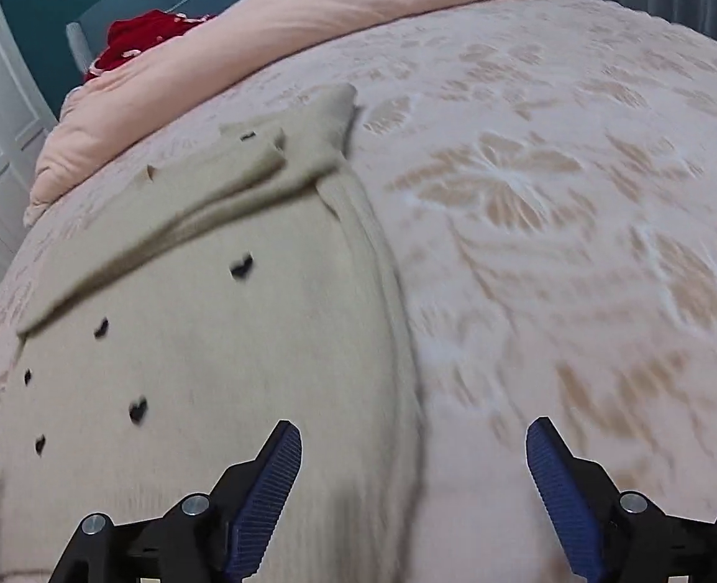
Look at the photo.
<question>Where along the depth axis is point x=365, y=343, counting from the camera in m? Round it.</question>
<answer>approximately 0.21 meters</answer>
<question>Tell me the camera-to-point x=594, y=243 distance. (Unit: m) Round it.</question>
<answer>approximately 0.21 meters</answer>
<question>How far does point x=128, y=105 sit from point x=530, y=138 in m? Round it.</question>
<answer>approximately 0.90 meters</answer>
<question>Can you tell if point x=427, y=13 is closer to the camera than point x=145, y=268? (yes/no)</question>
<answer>no</answer>
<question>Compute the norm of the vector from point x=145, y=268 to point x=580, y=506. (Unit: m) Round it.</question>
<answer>approximately 0.39 meters</answer>
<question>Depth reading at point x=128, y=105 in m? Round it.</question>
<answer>approximately 0.74 meters</answer>
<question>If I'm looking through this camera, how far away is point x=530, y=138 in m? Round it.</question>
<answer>approximately 0.30 meters</answer>
